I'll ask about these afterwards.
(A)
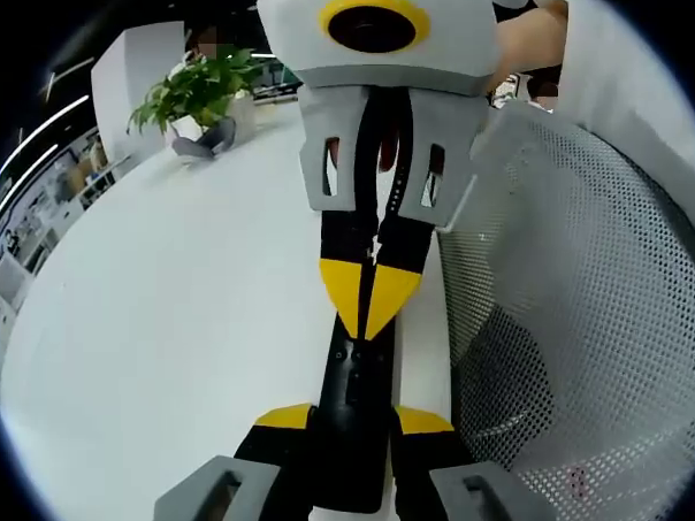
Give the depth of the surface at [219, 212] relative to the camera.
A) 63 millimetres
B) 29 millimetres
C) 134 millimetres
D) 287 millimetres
D

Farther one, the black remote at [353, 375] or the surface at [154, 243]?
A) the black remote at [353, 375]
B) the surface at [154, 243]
B

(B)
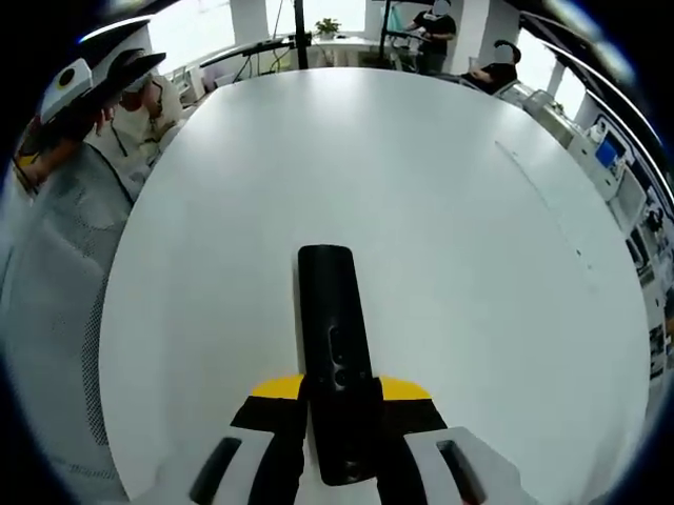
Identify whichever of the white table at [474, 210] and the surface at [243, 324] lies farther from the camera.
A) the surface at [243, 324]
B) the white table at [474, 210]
B

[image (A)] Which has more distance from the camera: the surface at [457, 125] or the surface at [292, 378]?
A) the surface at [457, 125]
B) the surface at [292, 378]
B

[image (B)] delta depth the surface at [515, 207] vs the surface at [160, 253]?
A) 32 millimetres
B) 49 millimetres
A

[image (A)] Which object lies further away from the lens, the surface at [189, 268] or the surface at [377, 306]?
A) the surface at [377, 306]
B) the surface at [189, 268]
B

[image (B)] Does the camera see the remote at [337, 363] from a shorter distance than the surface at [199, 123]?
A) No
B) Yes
B

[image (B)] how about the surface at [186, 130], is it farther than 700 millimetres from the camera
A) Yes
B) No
B

